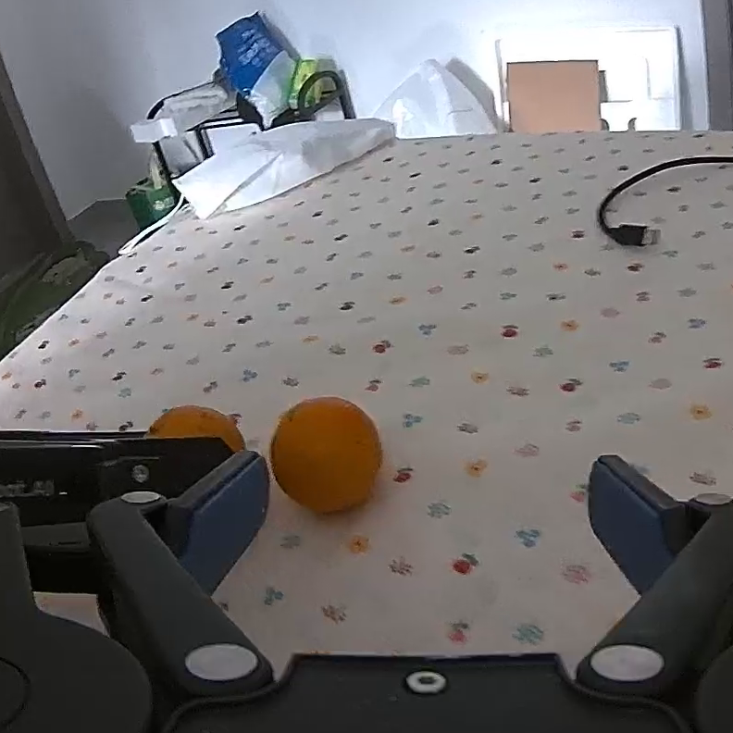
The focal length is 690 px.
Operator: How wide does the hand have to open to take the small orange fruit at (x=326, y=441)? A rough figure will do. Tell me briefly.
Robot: Roughly 0.04 m.
